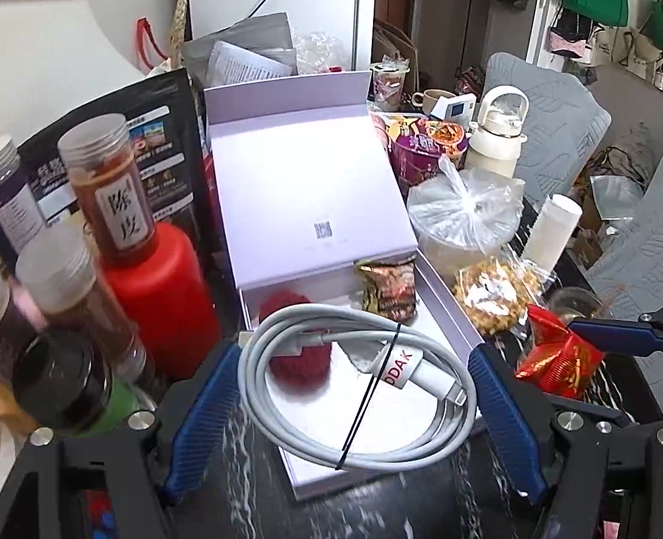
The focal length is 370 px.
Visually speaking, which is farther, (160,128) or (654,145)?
(654,145)

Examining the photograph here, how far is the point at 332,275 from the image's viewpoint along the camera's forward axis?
43.3 cm

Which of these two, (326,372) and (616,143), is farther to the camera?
(616,143)

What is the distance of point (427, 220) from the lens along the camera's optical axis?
0.44 m

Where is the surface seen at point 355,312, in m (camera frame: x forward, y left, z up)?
(0.113, -0.007, -0.013)

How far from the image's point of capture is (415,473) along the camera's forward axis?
316 millimetres

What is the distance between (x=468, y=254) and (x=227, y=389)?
37.3 centimetres

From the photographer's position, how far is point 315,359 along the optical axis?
14.02 inches

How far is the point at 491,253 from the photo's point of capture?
1.394ft

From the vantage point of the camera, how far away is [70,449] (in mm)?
66

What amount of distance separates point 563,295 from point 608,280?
1.413 ft

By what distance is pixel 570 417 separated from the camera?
71 mm

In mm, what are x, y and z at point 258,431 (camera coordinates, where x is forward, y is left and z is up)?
(348, 75, -165)

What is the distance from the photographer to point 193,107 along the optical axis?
0.35 meters

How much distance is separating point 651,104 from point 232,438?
245.9cm

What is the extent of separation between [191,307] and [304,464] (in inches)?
7.21

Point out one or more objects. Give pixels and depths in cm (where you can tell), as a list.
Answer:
- red packet [557, 357]: 14.4 cm
- tied plastic bag [466, 212]: 43.6 cm
- open lilac box [451, 315]: 40.6 cm
- red bottle [160, 291]: 29.2 cm
- coiled white cable [348, 400]
